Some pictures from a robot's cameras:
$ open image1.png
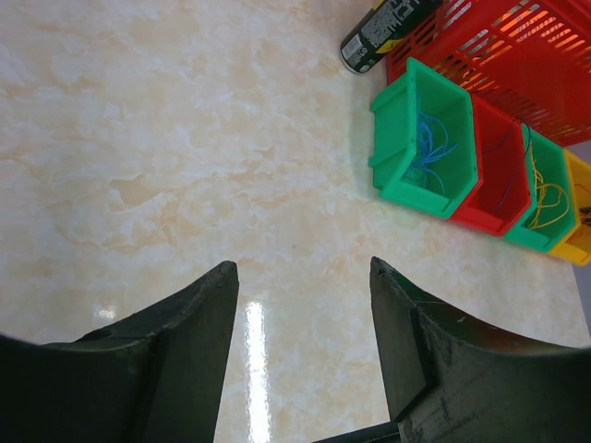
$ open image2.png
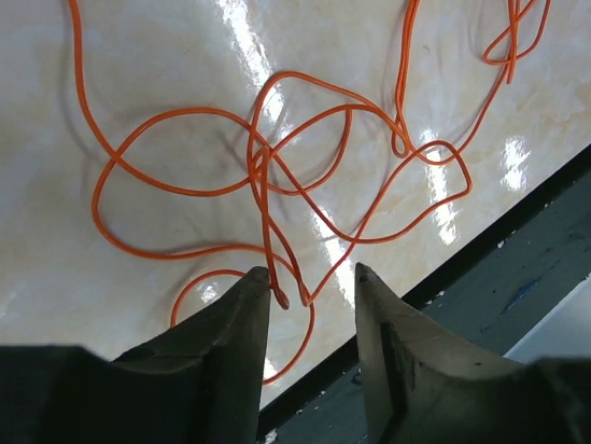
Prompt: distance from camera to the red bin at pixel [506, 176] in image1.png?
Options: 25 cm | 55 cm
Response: 55 cm

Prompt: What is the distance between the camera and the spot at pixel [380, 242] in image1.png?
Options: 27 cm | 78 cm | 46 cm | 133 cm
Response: 46 cm

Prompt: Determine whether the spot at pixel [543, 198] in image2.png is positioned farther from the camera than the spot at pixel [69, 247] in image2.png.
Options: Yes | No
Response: Yes

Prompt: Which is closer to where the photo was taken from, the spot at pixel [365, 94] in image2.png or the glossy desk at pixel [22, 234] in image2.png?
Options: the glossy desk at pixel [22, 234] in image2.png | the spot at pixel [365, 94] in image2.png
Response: the glossy desk at pixel [22, 234] in image2.png

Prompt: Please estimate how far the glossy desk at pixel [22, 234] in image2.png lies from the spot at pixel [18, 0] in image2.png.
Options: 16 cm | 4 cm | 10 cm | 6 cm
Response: 6 cm

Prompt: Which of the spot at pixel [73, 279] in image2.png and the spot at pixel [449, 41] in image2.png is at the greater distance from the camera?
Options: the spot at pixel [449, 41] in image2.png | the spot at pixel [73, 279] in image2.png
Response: the spot at pixel [449, 41] in image2.png

